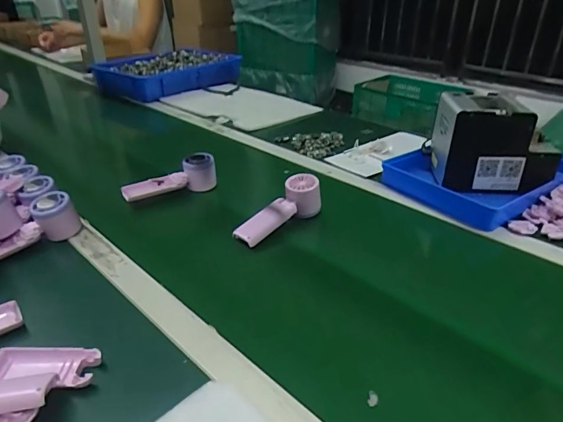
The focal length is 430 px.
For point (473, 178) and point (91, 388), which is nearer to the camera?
point (91, 388)

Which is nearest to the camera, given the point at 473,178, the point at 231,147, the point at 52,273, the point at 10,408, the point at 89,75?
the point at 10,408

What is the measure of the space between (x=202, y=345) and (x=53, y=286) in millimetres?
253

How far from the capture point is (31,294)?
0.561m

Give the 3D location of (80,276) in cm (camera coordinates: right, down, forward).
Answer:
(-27.1, 8.8, 57.3)

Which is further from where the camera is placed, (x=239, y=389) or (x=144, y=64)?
(x=144, y=64)

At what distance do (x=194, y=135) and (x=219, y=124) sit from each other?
0.148 meters

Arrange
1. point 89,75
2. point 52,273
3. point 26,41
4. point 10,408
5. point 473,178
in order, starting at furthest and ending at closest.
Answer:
point 26,41 > point 89,75 > point 473,178 > point 52,273 > point 10,408

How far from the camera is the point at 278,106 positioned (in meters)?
1.207

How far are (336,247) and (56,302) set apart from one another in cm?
42.7

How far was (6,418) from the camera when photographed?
0.361m

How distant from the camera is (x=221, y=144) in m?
1.086

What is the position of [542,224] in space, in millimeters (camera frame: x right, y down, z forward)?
(402, 20, 655)

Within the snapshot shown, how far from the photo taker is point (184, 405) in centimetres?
38.0

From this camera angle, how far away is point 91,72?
1.579m

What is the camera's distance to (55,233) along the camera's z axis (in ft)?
2.083

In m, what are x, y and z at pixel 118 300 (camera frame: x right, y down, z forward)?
(-0.204, 0.112, 0.531)

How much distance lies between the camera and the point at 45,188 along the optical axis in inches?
26.88

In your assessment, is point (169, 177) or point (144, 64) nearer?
point (169, 177)

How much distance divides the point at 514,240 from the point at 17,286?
70.5 cm

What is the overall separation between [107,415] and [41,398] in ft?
0.197

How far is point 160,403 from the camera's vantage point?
398 millimetres

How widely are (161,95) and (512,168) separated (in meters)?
1.065
